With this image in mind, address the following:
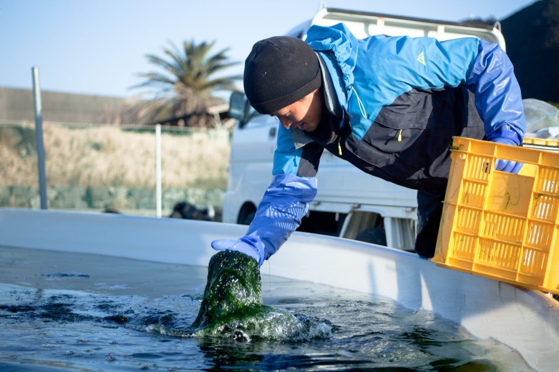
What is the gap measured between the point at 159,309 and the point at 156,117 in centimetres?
2270

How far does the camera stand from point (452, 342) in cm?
281

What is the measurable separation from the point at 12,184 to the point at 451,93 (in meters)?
12.0

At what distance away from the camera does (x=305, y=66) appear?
8.97 feet

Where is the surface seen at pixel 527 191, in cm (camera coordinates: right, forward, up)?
(101, 238, -2)

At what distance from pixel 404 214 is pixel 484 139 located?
224 cm

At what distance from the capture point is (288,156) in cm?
333

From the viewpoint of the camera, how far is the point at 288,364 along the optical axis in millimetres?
2391

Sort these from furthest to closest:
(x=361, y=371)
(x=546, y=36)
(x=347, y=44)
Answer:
(x=546, y=36) > (x=347, y=44) > (x=361, y=371)

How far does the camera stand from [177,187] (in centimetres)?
1448

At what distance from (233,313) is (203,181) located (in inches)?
480

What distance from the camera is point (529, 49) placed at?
8852 mm

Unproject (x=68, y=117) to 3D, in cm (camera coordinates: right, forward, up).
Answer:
(-1234, 3422, 404)

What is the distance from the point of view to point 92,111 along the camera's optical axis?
3494 centimetres

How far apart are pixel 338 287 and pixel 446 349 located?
1756 millimetres

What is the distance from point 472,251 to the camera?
8.20 ft

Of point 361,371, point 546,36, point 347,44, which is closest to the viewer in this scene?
point 361,371

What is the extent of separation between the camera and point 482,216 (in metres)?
2.46

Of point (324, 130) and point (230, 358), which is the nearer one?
point (230, 358)

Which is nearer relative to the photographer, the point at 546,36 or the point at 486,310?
the point at 486,310

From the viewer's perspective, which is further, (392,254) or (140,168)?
(140,168)

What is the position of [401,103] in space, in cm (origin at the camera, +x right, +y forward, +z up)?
(62, 300, 42)

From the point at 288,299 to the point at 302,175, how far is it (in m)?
0.96
